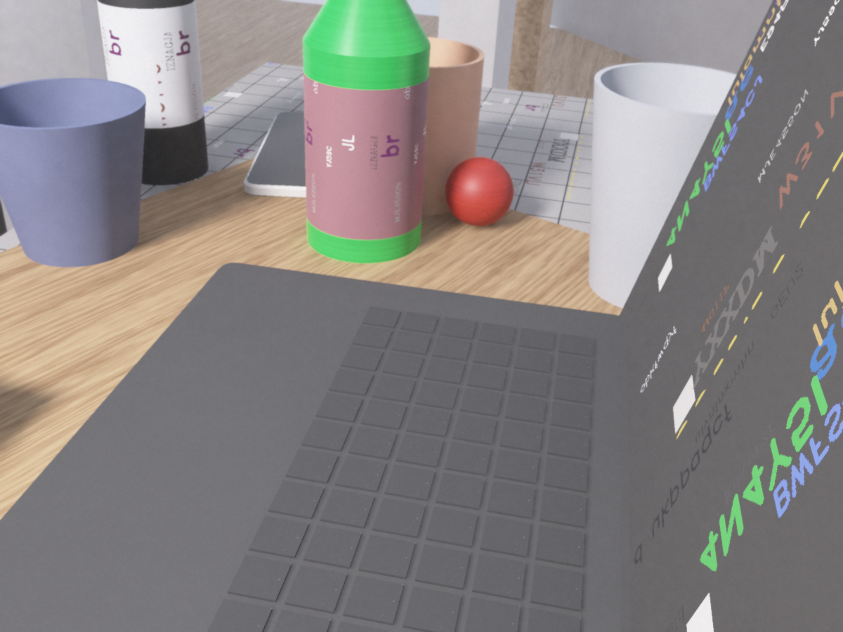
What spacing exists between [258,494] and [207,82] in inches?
135.41

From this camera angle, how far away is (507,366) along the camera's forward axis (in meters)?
0.396

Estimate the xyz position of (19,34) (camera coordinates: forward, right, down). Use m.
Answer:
(1.592, -0.734, -0.513)

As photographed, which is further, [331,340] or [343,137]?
[343,137]

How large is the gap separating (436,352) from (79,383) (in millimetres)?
161

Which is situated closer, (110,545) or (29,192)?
(110,545)

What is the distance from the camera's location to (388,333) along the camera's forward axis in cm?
41.5

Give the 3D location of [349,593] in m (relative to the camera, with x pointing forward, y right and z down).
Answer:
(0.280, -0.023, 0.089)

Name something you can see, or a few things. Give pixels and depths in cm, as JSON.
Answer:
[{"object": "ball", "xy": [479, 191], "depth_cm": 52.7}]

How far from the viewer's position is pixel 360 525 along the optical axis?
305 mm

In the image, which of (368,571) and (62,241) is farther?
(62,241)

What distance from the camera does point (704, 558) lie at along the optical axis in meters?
0.226

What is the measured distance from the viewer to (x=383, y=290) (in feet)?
1.485

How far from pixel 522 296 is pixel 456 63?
0.190 metres

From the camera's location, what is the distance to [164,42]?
546 millimetres

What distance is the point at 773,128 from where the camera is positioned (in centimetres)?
29.6

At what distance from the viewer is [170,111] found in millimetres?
568

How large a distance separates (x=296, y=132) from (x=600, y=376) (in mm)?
364
